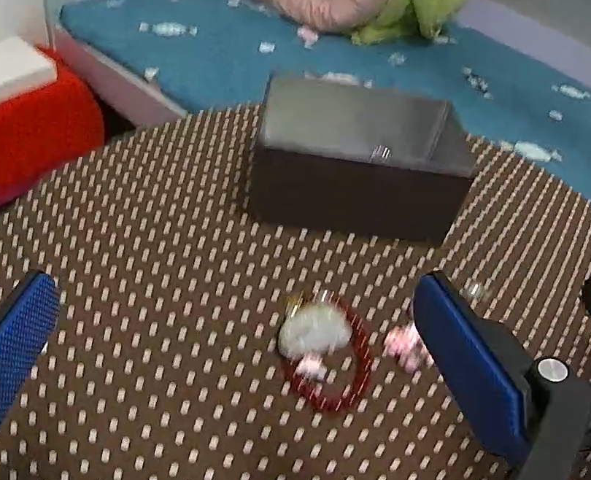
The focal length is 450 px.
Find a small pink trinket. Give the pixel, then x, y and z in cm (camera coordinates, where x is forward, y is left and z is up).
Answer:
(405, 344), at (25.2, -6.4, -6.3)

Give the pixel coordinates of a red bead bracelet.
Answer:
[334,361]

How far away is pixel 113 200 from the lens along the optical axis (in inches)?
11.70

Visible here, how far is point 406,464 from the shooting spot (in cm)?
20.7

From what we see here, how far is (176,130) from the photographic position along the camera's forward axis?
1.187ft

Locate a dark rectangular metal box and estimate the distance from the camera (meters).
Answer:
(356, 182), 0.275 meters

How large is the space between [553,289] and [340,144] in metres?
0.201

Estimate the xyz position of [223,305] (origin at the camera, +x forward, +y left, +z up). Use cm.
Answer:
(25.8, 4.1, -3.9)

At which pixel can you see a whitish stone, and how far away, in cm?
[314,332], 24.1 cm

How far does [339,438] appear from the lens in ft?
0.701

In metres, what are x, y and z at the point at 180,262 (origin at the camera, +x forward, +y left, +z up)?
(0.272, 0.070, -0.015)

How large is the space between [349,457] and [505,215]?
23.9cm

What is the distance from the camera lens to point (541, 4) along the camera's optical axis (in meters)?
1.277

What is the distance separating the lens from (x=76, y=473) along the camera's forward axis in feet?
0.573

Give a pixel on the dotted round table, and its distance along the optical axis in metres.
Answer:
(163,445), 0.195 metres

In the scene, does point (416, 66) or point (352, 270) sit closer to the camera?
point (352, 270)

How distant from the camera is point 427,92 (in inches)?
42.56

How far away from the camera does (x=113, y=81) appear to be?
1.048 m

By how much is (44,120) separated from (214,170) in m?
0.945

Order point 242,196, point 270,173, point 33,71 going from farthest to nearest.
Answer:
point 33,71, point 242,196, point 270,173

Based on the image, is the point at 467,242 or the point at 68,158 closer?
the point at 467,242

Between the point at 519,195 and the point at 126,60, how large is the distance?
0.986 metres
